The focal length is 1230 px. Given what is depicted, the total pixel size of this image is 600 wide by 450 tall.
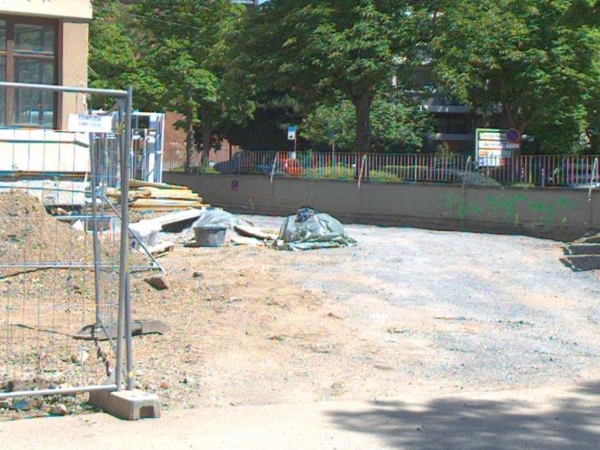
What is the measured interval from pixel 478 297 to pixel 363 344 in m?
4.75

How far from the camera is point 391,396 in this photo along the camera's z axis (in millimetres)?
8821

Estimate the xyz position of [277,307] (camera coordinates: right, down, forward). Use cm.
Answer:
(-25, 87, 1371)

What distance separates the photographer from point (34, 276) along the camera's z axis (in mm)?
16213

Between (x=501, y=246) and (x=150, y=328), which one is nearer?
(x=150, y=328)

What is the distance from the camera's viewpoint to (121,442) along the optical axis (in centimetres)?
704

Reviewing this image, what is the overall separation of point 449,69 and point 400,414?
29.5m

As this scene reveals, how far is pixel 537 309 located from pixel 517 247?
10824 mm

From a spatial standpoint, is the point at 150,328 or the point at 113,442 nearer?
the point at 113,442

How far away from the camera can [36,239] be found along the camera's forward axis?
1684 centimetres

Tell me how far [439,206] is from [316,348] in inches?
880

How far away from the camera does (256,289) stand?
15715 millimetres

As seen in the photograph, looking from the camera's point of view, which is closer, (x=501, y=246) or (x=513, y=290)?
(x=513, y=290)

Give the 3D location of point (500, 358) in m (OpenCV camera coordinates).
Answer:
(1.79, 1.14, 11.13)

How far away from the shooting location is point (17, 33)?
2847 centimetres

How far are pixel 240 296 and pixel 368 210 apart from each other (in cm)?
2022

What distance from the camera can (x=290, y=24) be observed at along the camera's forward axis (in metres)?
39.0

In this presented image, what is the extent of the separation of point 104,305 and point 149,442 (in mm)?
6613

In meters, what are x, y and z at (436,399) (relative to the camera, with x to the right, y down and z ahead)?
(0.95, 1.16, 8.69)

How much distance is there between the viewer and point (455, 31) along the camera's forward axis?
37.8 m

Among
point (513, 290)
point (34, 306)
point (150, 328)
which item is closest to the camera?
point (150, 328)

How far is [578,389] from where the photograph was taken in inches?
363

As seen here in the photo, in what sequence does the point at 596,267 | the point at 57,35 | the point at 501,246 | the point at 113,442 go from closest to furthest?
1. the point at 113,442
2. the point at 596,267
3. the point at 501,246
4. the point at 57,35
